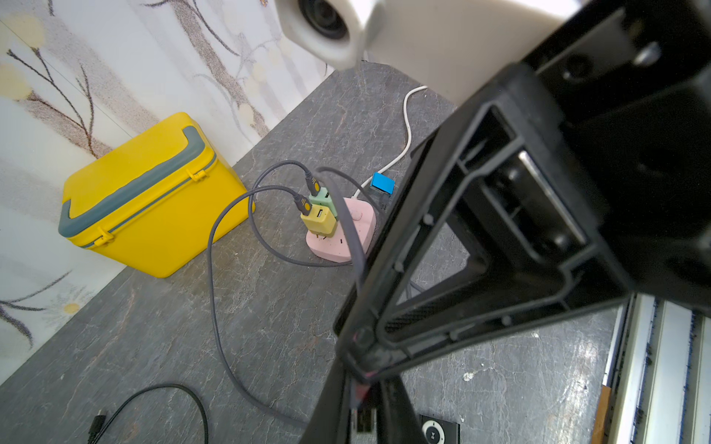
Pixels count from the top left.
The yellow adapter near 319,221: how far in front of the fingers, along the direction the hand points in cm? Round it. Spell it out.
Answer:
Twenty-five centimetres.
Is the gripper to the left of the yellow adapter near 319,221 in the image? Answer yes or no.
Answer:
No.
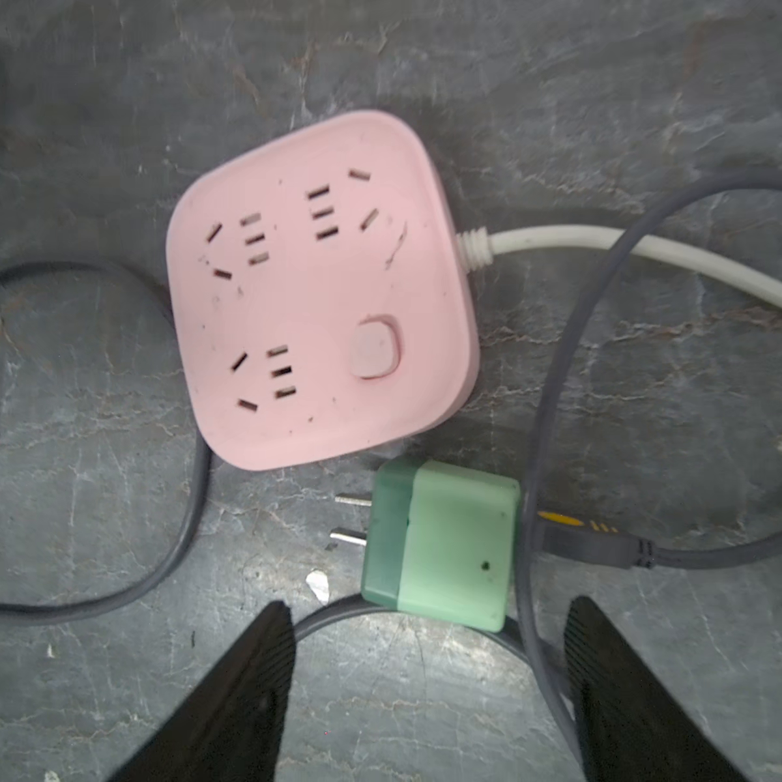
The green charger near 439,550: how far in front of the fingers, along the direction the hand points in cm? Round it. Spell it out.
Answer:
Three centimetres.
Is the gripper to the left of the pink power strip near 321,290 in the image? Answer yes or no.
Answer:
No.
